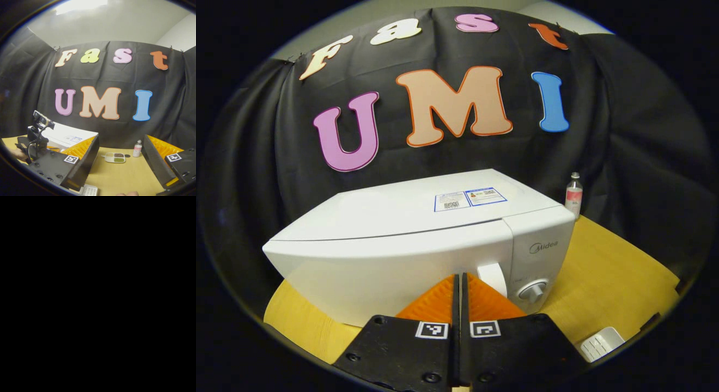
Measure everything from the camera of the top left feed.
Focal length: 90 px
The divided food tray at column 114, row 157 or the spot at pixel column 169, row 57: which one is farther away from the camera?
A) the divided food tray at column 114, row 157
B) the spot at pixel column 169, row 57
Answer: B
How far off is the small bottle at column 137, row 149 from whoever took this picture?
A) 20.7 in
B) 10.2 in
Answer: A
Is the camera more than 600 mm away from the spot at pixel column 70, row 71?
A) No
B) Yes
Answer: B
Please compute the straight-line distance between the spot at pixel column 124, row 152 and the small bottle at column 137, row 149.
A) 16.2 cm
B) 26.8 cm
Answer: A
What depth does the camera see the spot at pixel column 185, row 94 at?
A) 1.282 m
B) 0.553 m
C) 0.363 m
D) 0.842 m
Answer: B
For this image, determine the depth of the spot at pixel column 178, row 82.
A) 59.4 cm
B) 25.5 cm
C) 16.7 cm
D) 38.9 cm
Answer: A
